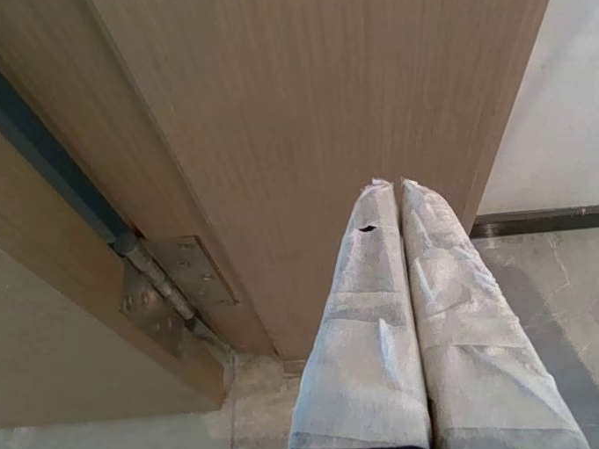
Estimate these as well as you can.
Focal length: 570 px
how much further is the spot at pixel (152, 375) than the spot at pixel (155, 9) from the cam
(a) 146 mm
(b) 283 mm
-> b
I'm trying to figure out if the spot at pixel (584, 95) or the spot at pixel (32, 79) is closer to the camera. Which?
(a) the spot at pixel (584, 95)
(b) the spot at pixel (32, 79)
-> b
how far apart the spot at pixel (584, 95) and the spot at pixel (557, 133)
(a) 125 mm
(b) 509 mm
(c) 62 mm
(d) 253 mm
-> c
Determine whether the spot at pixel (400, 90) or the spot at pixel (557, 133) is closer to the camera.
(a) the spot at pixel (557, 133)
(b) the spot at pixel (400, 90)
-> b
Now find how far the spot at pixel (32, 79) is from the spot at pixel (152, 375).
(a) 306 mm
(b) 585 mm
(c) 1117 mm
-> a
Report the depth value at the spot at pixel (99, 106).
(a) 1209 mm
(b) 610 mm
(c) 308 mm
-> c
